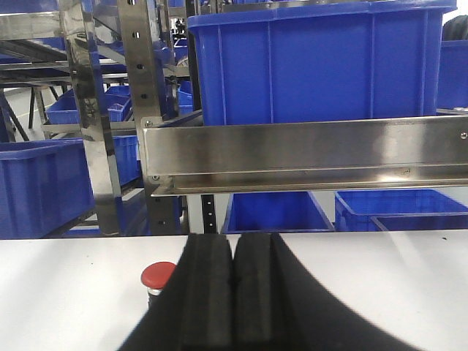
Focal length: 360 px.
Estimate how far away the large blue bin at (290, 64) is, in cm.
48.0
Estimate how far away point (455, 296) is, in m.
0.401
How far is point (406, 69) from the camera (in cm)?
48.4
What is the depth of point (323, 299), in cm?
7.6
